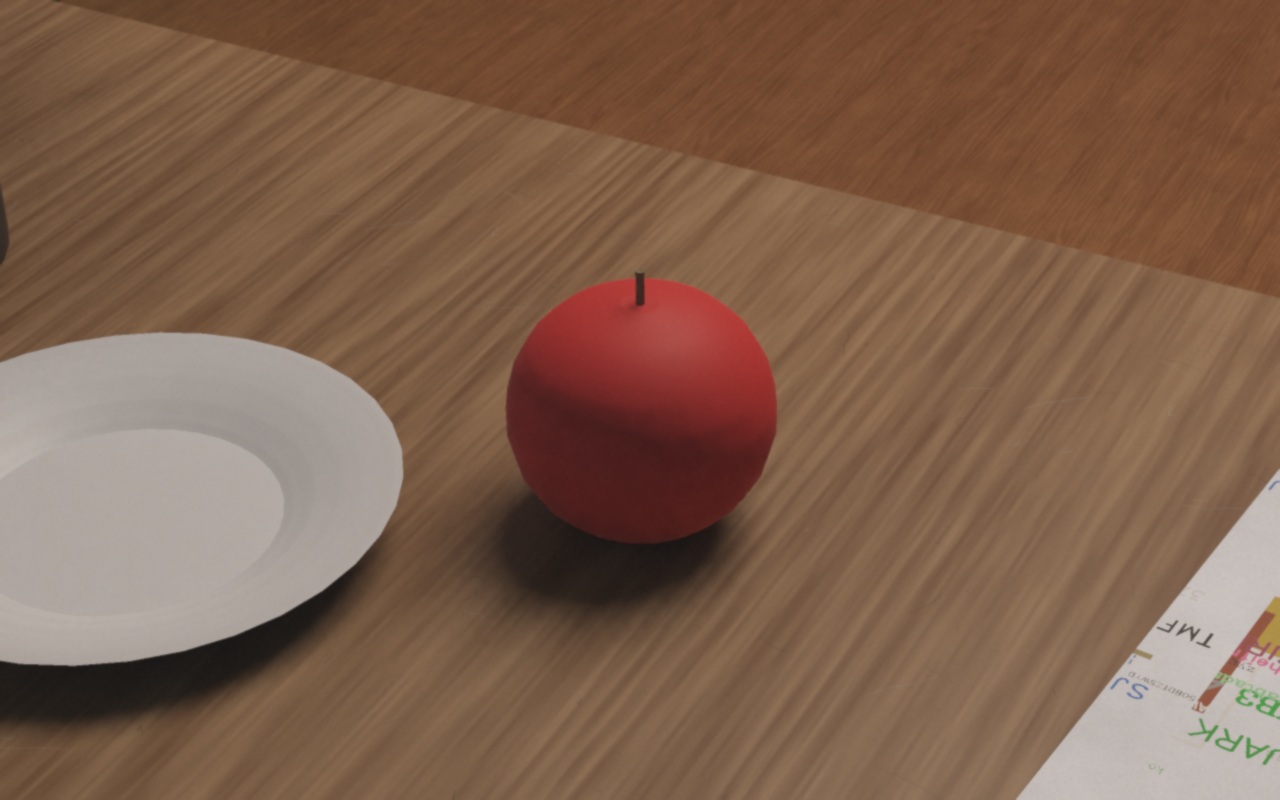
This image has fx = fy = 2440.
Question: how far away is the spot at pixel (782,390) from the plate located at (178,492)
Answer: 18.3 cm

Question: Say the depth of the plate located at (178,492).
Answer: 69.4 cm

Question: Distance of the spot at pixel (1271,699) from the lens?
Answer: 60.7 cm

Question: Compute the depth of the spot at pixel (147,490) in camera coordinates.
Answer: 69.5 cm

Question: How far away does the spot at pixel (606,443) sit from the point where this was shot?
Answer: 63.7 cm

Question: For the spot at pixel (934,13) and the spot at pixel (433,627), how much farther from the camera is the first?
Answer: 212.6 cm

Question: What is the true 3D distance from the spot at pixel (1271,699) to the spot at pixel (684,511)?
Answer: 15.8 cm

